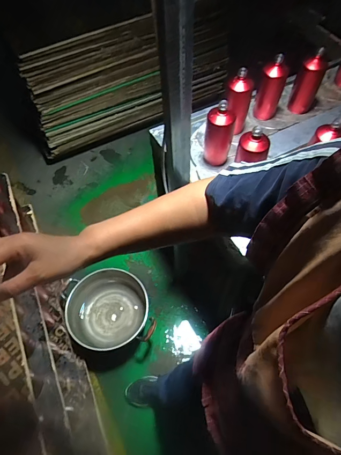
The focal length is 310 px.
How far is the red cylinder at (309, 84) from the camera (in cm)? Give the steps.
Edge pixels: (322, 46), (296, 114)
True size ≈ 24.8 cm
Size in pixels = sqrt((322 - 296)^2 + (114 - 46)^2) = 73 px
Distance = focal length * true size / size in pixels = 310 * 24.8 / 73 = 105.3 cm
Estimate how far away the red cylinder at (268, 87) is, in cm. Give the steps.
Edge pixels: (281, 53), (259, 120)
True size ≈ 23.2 cm
Size in pixels = sqrt((281 - 259)^2 + (120 - 53)^2) = 71 px
Distance = focal length * true size / size in pixels = 310 * 23.2 / 71 = 101.3 cm
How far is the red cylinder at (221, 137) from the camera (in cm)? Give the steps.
Edge pixels: (224, 100), (214, 166)
True size ≈ 20.4 cm
Size in pixels = sqrt((224 - 214)^2 + (166 - 100)^2) = 67 px
Distance = focal length * true size / size in pixels = 310 * 20.4 / 67 = 94.4 cm
